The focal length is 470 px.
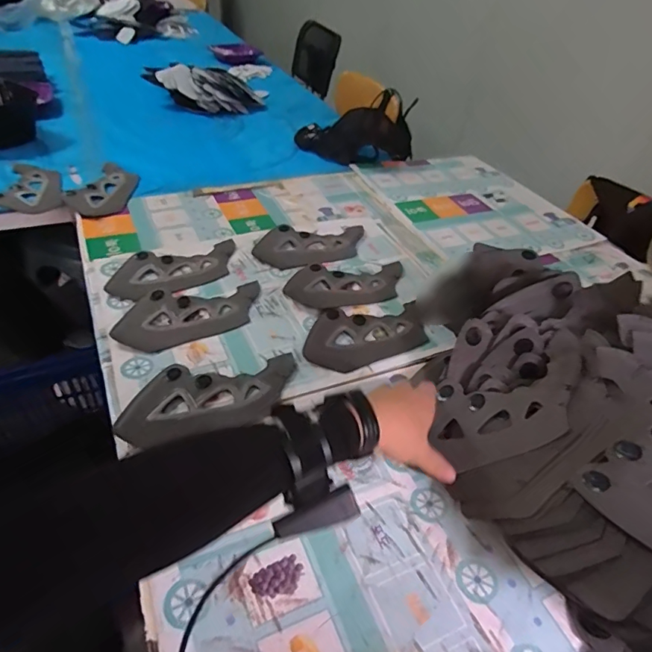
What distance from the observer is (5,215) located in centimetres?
93.6

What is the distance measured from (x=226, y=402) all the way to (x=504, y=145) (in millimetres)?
2037

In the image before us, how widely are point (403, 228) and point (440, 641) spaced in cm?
76.7

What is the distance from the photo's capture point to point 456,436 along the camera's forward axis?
55.5cm

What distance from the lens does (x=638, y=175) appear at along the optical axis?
1967 millimetres

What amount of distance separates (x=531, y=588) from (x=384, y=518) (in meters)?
0.15

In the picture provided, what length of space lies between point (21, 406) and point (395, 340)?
3.168 feet

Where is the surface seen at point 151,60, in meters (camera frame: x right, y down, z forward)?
(-0.692, -1.052, 1.855)

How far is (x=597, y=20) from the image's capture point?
6.016 feet

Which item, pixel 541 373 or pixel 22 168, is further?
pixel 22 168

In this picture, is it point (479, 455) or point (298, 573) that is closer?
point (298, 573)

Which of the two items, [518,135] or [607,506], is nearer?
[607,506]

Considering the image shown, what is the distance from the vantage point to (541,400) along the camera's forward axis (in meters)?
0.53

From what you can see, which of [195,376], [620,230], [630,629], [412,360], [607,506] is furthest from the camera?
[620,230]

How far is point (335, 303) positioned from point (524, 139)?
1810 millimetres

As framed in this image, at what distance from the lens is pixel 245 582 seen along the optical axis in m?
0.44

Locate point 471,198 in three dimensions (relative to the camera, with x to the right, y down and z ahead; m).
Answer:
(0.351, -0.310, 1.135)

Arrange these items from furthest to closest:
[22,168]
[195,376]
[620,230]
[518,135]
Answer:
[518,135] > [620,230] > [22,168] > [195,376]

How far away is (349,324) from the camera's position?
0.72 meters

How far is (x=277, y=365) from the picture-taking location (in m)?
0.65

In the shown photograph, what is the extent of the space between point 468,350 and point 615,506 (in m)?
0.24

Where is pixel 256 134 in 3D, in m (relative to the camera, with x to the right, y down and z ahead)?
(-0.192, -0.533, 1.306)

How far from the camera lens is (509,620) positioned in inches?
17.19
